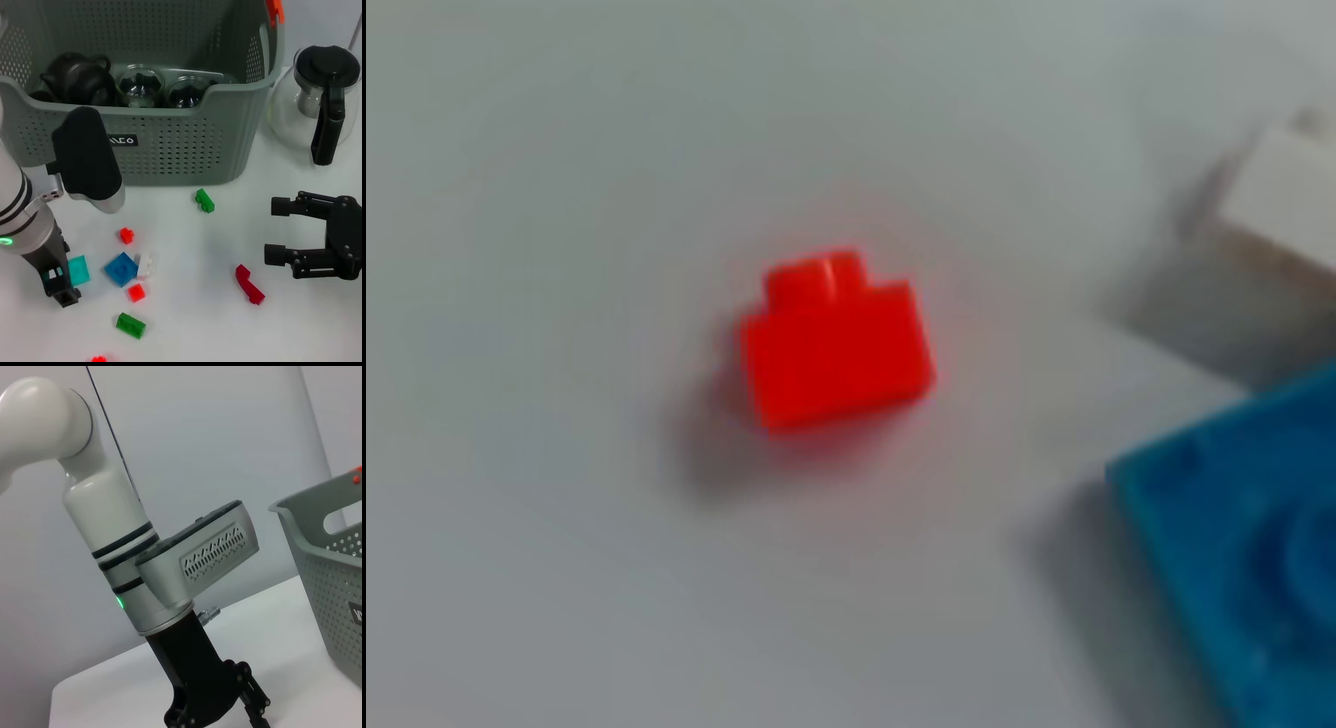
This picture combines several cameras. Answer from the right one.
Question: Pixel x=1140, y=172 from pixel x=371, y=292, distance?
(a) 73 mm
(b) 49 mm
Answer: a

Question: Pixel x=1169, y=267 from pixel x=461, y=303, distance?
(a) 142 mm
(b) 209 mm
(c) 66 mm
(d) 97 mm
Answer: c

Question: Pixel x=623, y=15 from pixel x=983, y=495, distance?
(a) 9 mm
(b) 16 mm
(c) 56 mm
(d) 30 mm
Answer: c

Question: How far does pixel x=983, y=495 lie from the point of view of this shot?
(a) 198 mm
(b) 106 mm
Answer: a

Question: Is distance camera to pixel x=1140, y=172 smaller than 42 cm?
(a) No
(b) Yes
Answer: b

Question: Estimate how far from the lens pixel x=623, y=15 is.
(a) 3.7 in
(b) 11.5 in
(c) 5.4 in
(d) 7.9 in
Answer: d

